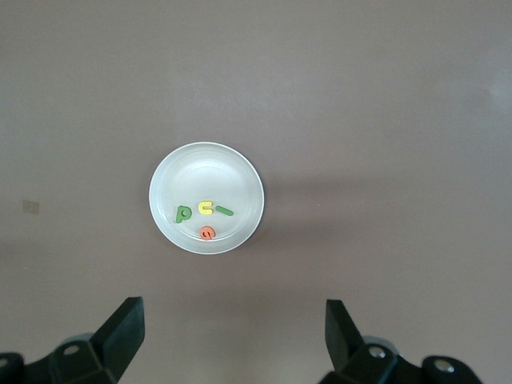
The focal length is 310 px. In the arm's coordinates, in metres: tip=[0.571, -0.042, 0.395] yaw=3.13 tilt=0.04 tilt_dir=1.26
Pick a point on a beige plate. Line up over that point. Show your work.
Beige plate: pixel (200, 175)
Going straight down, the gripper lands at: (252, 192)
Offset right in the image ~ -0.092 m
Offset up in the image ~ 0.030 m
Image right, in the arm's axes = (cos(yaw), sin(yaw)) = (cos(3.13), sin(3.13)) = (-1.000, 0.012)
Image up, in the arm's axes = (-sin(yaw), cos(yaw)) = (-0.012, -1.000)
Move = offset right * image right + offset up * image up = -0.092 * (-1.000, 0.012) + 0.030 * (-0.012, -1.000) = (0.092, -0.031) m
New position = tip + move = (0.571, -0.042) + (0.092, -0.031) = (0.663, -0.073) m
Distance to move = sqrt(0.092**2 + (-0.031)**2) = 0.097 m
Already lined up (within 0.02 m)? 0.097 >= 0.02, so no
